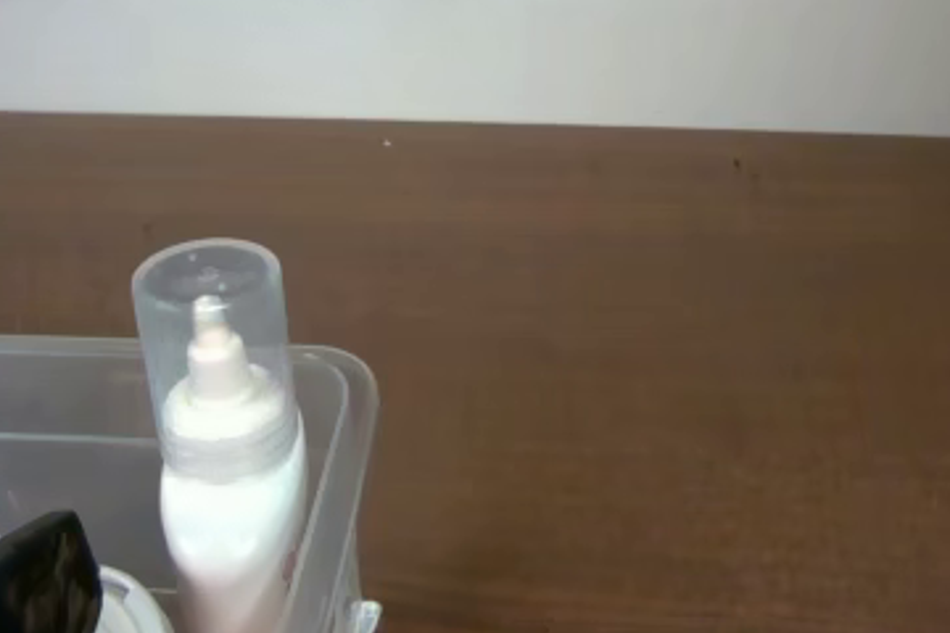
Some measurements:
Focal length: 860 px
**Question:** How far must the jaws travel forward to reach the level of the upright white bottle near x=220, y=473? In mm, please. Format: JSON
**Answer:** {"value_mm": 74}

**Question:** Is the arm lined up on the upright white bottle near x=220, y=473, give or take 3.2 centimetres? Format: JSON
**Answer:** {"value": false}

